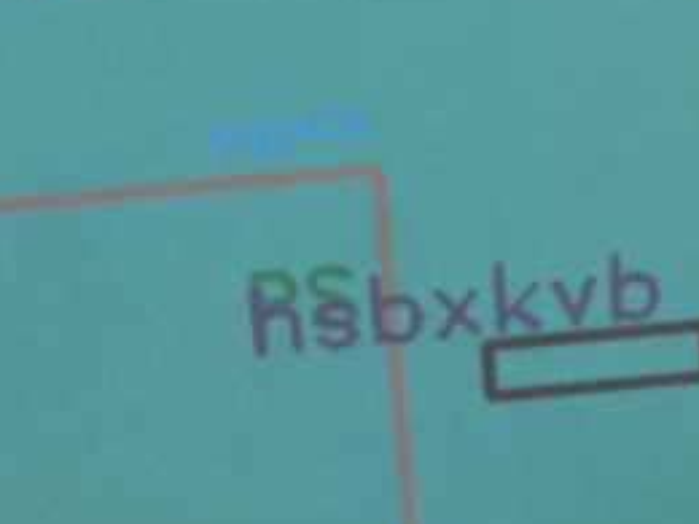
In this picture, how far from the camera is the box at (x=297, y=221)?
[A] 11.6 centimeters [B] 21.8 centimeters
[A]
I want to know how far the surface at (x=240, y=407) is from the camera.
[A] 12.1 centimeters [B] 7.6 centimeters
[A]
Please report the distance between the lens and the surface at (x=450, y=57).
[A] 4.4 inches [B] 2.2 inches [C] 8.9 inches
[A]
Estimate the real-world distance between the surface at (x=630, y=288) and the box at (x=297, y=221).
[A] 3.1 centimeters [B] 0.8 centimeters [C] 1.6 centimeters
[A]
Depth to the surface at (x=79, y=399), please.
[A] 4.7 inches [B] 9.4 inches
[A]
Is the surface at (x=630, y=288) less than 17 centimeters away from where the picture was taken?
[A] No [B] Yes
[B]
